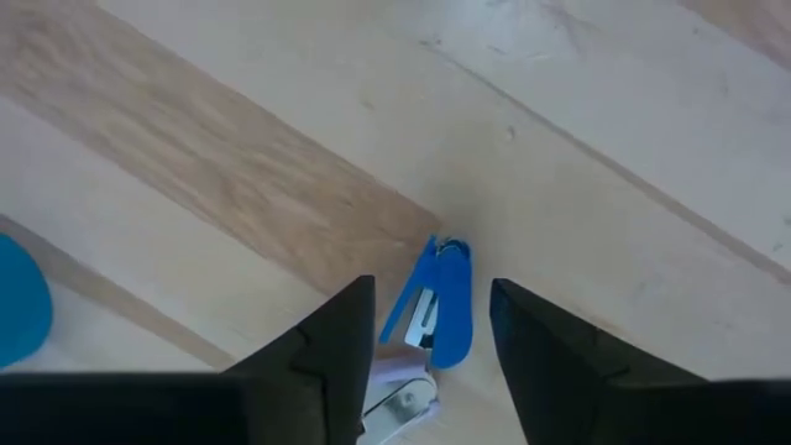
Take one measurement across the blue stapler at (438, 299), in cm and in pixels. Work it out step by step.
Actual size ~ 2.3 cm
Endpoints: (405, 284), (471, 314)
Size in the image = sqrt((471 - 405)**2 + (314 - 284)**2) = 72 px
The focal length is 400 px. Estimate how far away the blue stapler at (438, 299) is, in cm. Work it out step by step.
Depth = focal length * actual size / size in the image = 400 * 2.3 / 72 = 12.8 cm
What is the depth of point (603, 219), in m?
0.126
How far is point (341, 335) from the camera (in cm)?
7.2
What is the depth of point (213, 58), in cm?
13.1
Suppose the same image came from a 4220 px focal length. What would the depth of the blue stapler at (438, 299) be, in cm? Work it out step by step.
Depth = focal length * actual size / size in the image = 4220 * 2.3 / 72 = 134.8 cm
